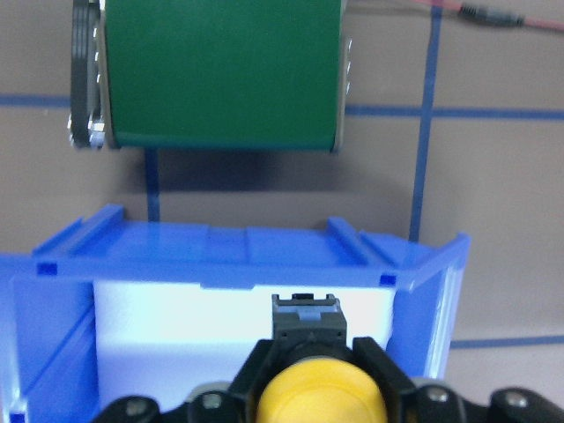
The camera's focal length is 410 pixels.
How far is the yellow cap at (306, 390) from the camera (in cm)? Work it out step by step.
Actual size ≈ 3.2 cm
Edge pixels: (264, 390), (379, 390)
Size in pixels = 379 - 264 = 115 px
Distance from the camera = focal length × actual size / size in pixels = 410 × 3.2 / 115 = 11.4 cm
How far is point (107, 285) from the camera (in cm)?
35.2
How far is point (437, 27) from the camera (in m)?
0.348
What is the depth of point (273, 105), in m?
0.276
